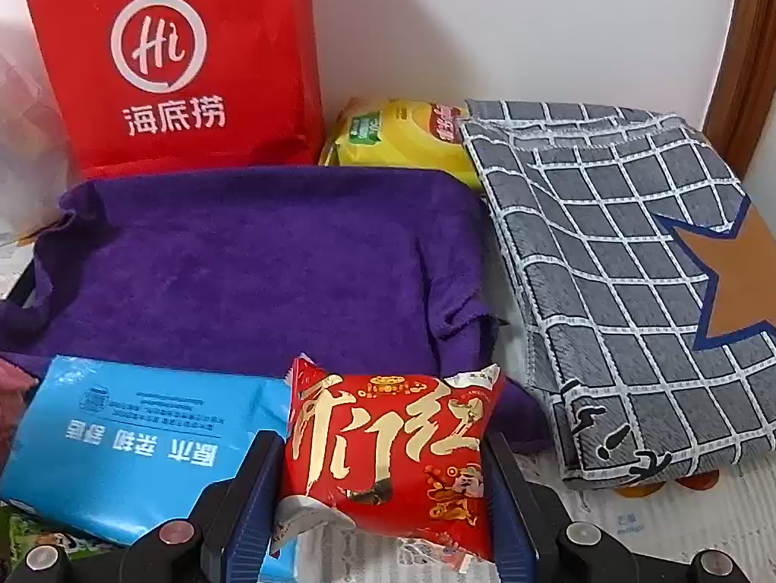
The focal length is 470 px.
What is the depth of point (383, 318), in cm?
29.2
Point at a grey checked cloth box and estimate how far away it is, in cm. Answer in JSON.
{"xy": [676, 353], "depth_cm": 25.0}
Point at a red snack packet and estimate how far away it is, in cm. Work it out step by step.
Position in the image: (380, 453)
Edge pixels: (285, 452), (480, 462)
Apparent span = sqrt((480 - 285)^2 + (462 - 452)^2) = 195 px
Real span: about 4.3 cm
Depth = focal length * real span / apparent span = 470 * 4.3 / 195 = 10.4 cm
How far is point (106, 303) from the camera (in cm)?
30.6
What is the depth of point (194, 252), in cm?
34.1
